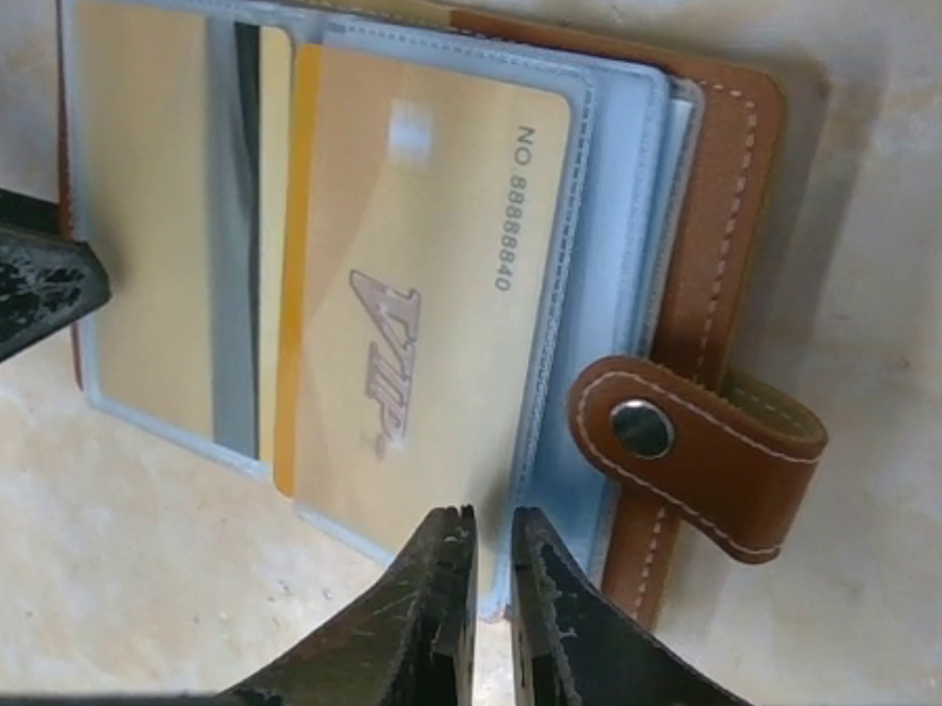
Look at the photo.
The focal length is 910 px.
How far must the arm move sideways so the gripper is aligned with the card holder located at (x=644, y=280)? right: 2.3 cm
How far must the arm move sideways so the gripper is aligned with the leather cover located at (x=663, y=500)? right: 2.6 cm
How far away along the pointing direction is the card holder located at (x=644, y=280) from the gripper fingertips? 1.7 cm
